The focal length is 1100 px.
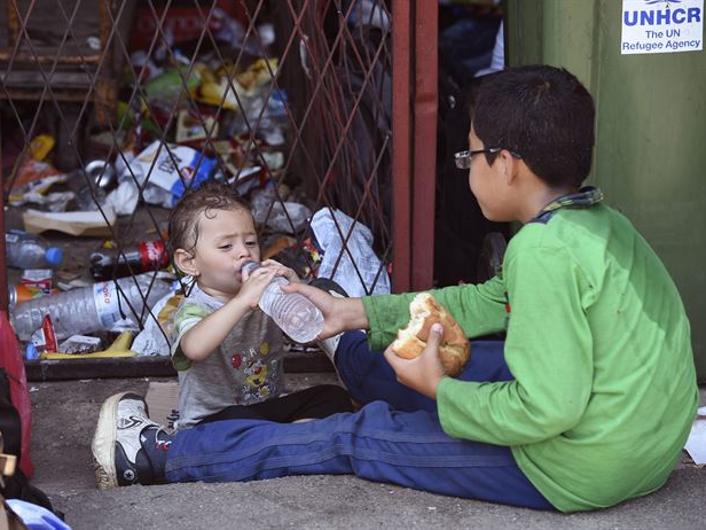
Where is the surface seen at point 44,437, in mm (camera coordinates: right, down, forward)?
(-941, 526, 3345)

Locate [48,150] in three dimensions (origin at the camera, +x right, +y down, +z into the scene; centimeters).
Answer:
(-170, -64, 612)

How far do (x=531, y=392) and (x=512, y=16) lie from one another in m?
1.88

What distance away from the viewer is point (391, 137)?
146 inches

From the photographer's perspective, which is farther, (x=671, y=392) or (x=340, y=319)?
(x=340, y=319)

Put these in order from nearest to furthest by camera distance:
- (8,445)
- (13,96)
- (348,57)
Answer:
(8,445), (348,57), (13,96)

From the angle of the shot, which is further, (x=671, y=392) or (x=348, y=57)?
(x=348, y=57)

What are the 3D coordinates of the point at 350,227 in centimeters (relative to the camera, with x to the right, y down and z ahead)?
(-1, -13, 388)

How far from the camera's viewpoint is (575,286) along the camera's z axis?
2.27 metres

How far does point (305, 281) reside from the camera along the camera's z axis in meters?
3.77

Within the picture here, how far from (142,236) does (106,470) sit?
2495 millimetres

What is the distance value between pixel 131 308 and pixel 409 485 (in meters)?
1.63

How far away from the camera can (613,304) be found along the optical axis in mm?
2313

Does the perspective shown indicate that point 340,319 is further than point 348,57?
No

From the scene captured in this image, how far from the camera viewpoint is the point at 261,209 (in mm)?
5082

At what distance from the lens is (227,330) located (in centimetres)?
278

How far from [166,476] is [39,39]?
13.0ft

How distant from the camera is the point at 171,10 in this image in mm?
6975

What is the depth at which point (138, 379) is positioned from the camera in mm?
3728

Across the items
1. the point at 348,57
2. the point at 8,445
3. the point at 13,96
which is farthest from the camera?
the point at 13,96

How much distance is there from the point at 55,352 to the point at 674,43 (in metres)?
2.26

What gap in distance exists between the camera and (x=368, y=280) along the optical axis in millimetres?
3904

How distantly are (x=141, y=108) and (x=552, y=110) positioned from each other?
409 centimetres
